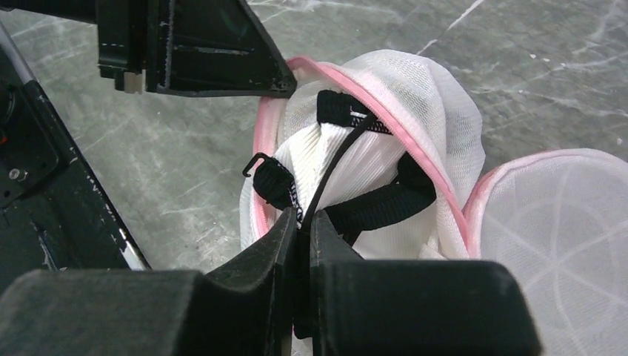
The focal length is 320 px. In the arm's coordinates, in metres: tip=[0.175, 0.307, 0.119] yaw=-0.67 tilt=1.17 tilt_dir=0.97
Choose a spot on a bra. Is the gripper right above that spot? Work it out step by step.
Bra: pixel (349, 167)
Where the gripper would land: (334, 240)
Gap right in the image ~ 0.019 m
Gap up in the image ~ 0.021 m
Image right, in the arm's axes = (cos(yaw), sin(yaw)) = (cos(-0.67), sin(-0.67)) = (0.784, -0.621)
Image up, in the arm's axes = (-sin(yaw), cos(yaw)) = (0.621, 0.784)
Move = gap right * image right + gap up * image up = 0.019 * (0.784, -0.621) + 0.021 * (0.621, 0.784) = (0.028, 0.005) m
Goal = tip + move = (0.175, 0.307) + (0.028, 0.005) = (0.203, 0.312) m
Length of the move = sqrt(0.028**2 + 0.005**2) = 0.028 m
Lined up (within 0.02 m)? 0.028 >= 0.02, so no
